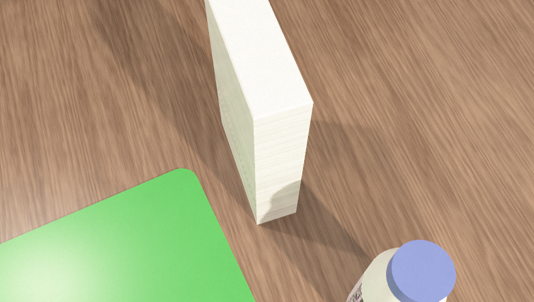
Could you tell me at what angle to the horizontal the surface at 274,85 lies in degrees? 0 deg.
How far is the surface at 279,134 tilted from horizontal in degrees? 90 deg.
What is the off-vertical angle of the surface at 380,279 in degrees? 21 deg.
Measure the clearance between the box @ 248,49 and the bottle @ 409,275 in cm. 6.6 centimeters.
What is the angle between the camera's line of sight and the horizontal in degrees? 63 deg.
